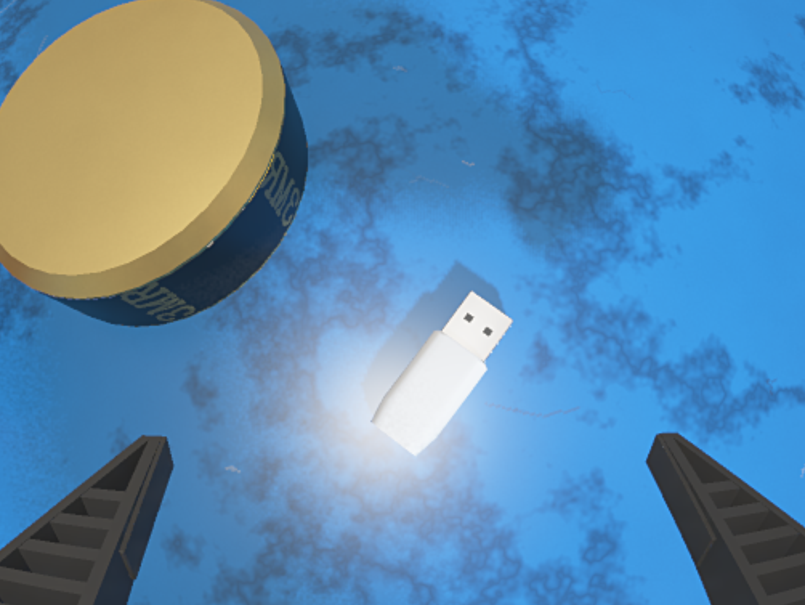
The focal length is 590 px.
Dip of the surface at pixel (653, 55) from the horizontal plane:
0 degrees
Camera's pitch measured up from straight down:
16 degrees
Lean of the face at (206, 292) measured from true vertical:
0 degrees
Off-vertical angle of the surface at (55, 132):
90 degrees
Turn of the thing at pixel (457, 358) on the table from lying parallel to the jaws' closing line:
52 degrees
